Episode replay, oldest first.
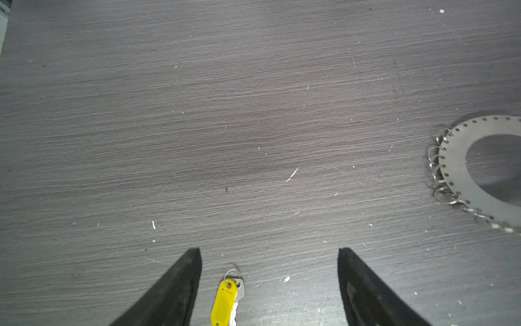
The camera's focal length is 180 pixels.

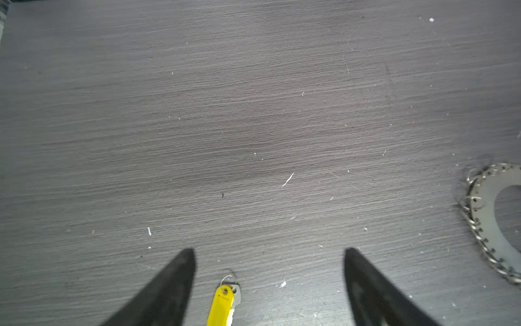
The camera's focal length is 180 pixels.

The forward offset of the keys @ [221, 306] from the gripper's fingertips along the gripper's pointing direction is 53 millimeters.
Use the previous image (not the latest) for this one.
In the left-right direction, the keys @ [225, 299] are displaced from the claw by 46 millimeters left.
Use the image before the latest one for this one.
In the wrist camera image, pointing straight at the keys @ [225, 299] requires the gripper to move down.
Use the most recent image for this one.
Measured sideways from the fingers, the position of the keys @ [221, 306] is 51 millimeters left.
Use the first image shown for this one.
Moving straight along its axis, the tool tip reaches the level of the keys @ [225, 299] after 57 millimeters.
